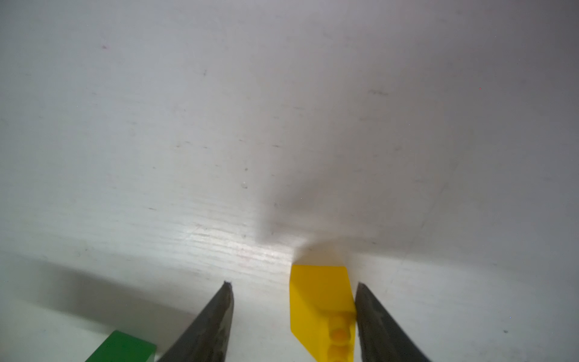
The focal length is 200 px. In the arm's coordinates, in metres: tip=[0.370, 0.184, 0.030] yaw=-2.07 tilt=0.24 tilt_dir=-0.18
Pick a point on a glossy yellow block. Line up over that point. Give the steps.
Glossy yellow block: at (332, 326)
Spot straight below the gripper: (292, 285)
Gap right in the picture ≈ 0.017 m
Gap up in the picture ≈ 0.000 m
Picture right, in the arm's axes = (cos(yaw), sin(yaw)) = (cos(-2.07), sin(-2.07)) = (-0.479, -0.878)
Picture up, in the arm's axes = (-sin(yaw), cos(yaw)) = (0.878, -0.479)
Move = gap right × picture right + gap up × picture up = 0.017 × (-0.479, -0.878) + 0.000 × (0.878, -0.479) = (-0.008, -0.015) m
New position = tip + move = (0.370, 0.184) + (-0.008, -0.015) = (0.362, 0.169) m
Distance to move = √((-0.008)² + (-0.015)²) = 0.017 m
Already lined up (within 0.02 m)? 0.017 < 0.02, so yes
